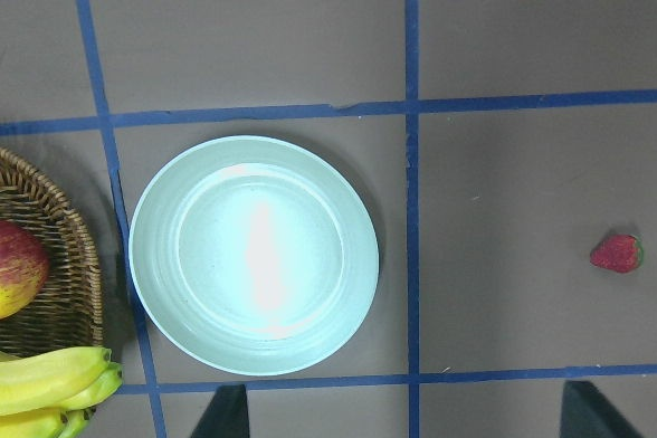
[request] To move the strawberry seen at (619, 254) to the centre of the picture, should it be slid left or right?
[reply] left
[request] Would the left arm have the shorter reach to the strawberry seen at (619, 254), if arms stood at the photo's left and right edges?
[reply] no
